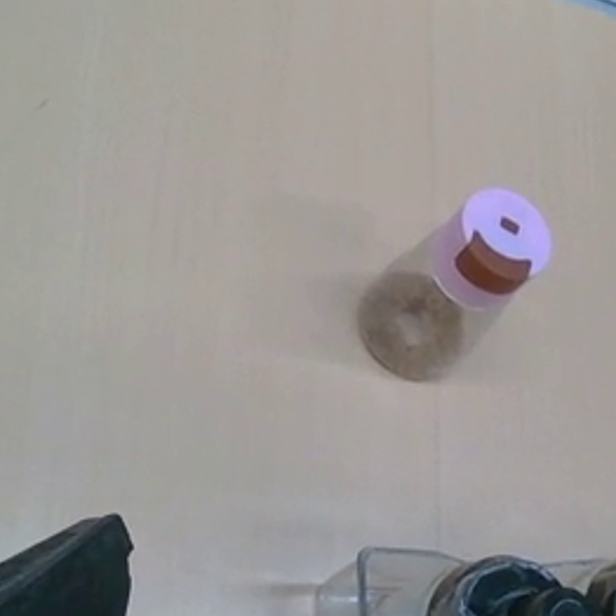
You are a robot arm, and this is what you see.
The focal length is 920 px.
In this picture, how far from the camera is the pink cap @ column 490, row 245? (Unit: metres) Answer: 0.406 metres
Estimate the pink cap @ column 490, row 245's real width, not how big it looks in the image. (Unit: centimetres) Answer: 5.5 centimetres
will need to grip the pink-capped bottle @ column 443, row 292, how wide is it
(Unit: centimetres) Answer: 5.2 centimetres
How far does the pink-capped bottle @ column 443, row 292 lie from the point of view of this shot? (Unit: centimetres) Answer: 42.9 centimetres
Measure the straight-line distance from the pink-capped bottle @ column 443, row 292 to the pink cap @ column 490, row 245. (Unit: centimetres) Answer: 3.5 centimetres
